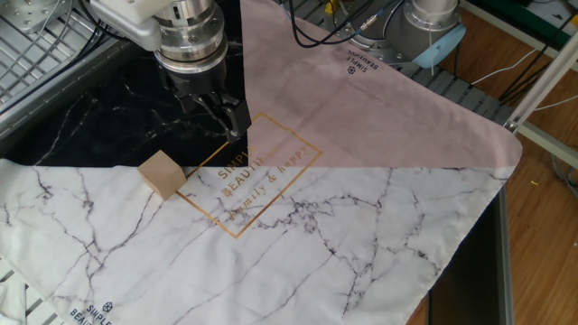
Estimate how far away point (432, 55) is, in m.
0.859
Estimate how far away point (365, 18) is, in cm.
94.8
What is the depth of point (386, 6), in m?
0.898
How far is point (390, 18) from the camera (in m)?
0.897
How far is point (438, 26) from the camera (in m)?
0.820
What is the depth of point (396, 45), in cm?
92.1
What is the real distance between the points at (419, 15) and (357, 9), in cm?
18.1
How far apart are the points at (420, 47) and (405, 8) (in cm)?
8.5
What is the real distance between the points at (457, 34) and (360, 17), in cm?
22.2
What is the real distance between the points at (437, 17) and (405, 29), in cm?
7.6
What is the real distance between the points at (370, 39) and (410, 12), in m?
0.160
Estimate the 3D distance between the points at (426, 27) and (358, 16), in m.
0.193
